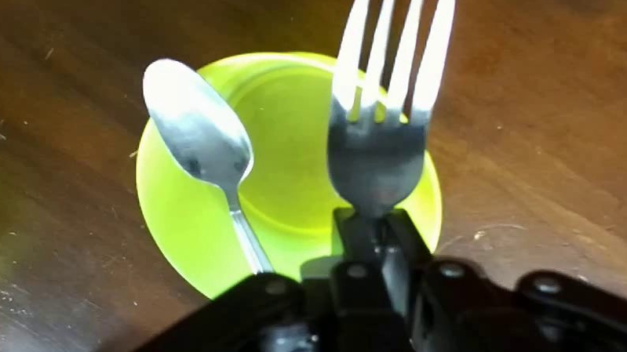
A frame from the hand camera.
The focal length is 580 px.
Give the depth of point (455,223) relative to the camera. Measure in mm. Roughly is fine. Leave out the unit. Answer: 262
How far back from the lens is point (544,76), in mm? Roughly is fine. Leave out the unit. Answer: 227
How much is the distance from point (270,337) to point (58,102), in mm? Roughly is fine. Leave out the unit. Answer: 208
what's the real distance point (37,12) to point (544,76)
Measure in mm. Roughly is fine. Leave out the unit. Answer: 217
How far off is point (58,102) from whoever took this picture, in mm? Roughly is fine. Leave out the unit. Answer: 272
